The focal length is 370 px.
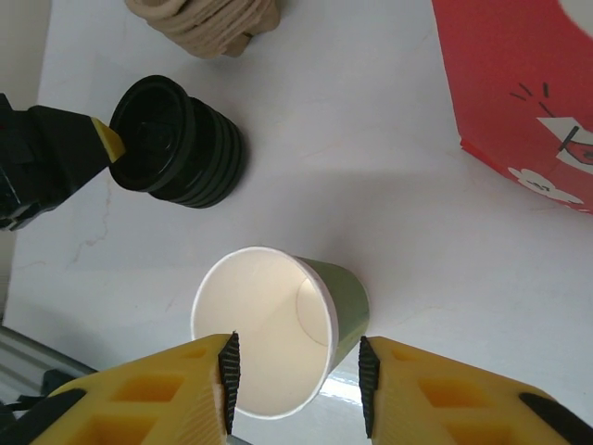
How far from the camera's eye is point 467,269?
24.3 centimetres

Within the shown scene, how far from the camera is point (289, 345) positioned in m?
0.260

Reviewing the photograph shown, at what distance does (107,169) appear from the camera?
43.6 centimetres

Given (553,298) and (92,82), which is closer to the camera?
(553,298)

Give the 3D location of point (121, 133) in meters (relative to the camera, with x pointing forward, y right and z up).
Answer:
(0.298, -0.142, 0.074)

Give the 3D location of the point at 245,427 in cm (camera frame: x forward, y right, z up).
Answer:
(31.4, -4.3, -17.8)

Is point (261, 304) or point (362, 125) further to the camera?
point (362, 125)

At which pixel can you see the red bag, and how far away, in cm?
(527,92), 11.0 cm

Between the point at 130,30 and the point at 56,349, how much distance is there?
407 millimetres

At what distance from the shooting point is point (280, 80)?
1.076 feet

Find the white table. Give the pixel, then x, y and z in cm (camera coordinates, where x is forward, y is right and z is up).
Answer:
(388,185), at (27.3, 7.0, 2.8)

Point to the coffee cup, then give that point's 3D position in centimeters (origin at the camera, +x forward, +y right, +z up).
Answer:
(264,339), at (24.4, -2.0, -7.8)

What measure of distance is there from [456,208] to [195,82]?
11.19 inches

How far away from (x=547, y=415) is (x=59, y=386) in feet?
1.711

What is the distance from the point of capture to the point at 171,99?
0.958 feet

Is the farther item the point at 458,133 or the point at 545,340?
the point at 458,133

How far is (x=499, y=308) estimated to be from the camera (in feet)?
0.760

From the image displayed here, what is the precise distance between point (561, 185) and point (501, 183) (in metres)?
0.078

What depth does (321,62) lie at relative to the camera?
31.0 centimetres

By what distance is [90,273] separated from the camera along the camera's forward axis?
43.4 cm
